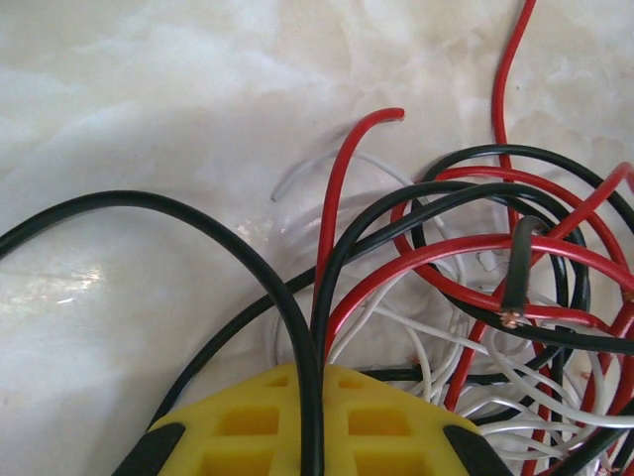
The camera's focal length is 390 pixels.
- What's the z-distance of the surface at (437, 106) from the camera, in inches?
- 4.7in, roughly.
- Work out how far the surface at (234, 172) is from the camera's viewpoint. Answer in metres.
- Looks like 0.097m.
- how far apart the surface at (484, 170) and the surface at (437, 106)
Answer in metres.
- roughly 0.024m
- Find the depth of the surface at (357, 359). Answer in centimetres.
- About 10.9cm from the camera.
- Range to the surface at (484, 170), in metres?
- Its depth is about 0.119m.
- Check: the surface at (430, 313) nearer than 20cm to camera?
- yes
